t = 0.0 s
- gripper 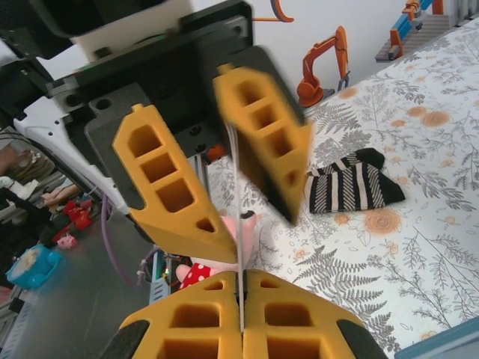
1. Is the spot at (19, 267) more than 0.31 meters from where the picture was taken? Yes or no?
yes
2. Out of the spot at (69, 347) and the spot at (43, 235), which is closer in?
the spot at (69, 347)
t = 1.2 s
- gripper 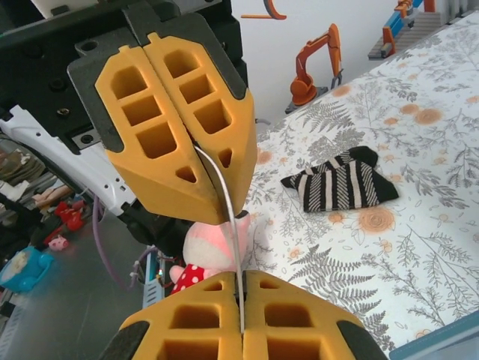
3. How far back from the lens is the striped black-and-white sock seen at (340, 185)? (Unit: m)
roughly 0.463 meters
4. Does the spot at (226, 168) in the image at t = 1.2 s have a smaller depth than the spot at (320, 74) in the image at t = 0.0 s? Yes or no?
yes
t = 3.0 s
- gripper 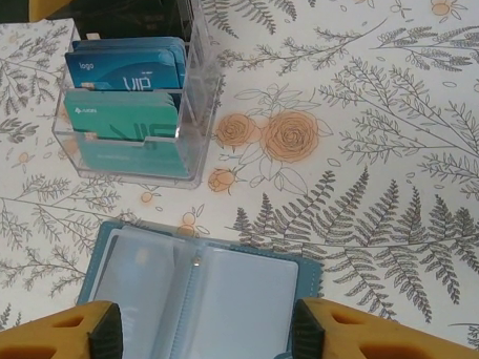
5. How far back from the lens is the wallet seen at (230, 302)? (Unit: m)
roughly 0.258 meters
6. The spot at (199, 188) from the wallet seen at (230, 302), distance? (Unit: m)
roughly 0.083 meters
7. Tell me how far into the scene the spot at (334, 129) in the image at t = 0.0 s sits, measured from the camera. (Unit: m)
roughly 0.600 meters
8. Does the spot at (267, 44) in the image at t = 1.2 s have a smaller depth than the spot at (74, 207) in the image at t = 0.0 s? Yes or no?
yes
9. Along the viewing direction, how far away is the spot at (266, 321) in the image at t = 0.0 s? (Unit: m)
roughly 0.066 meters
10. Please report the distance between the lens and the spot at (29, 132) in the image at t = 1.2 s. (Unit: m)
roughly 0.382 meters
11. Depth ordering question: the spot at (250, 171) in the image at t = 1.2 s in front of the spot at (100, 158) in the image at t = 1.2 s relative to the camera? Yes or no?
yes
